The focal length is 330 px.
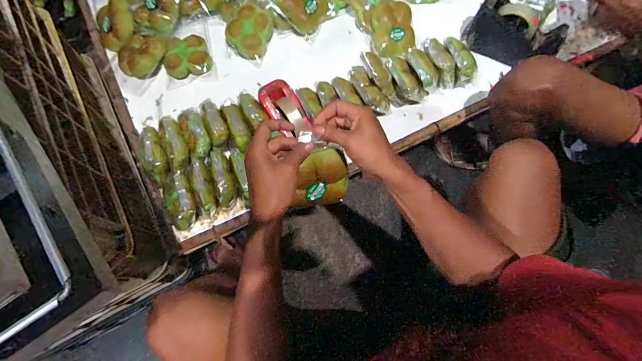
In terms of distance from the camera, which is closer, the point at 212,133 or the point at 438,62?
the point at 212,133

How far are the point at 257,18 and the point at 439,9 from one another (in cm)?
51.9

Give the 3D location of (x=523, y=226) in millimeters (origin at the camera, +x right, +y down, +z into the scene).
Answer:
(319, 72, 518)

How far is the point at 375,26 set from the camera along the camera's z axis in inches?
31.04

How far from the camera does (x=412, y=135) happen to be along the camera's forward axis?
757 millimetres

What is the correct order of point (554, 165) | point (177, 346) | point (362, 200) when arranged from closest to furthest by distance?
point (177, 346) → point (554, 165) → point (362, 200)

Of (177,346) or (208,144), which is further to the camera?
(208,144)

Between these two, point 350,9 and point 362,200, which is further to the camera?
point 362,200

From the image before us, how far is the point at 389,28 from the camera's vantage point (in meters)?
0.769

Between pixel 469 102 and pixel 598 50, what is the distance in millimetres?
376

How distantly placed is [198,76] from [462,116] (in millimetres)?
626

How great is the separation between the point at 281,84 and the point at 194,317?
0.459 meters

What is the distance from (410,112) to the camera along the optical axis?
2.540ft

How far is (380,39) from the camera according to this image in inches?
30.98

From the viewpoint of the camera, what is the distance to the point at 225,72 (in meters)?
0.794

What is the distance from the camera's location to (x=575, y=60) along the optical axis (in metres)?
0.801

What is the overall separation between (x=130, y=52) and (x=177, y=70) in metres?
0.110

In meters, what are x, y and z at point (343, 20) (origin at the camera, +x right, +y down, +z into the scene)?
(0.058, -0.411, 0.844)

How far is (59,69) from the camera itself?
2.032 ft

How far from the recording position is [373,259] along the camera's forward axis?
0.928 meters

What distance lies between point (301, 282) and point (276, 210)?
59.7 centimetres

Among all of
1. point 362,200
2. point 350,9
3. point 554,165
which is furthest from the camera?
point 362,200

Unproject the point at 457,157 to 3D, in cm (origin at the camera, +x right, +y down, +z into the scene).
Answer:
(40.9, -6.8, 98.0)
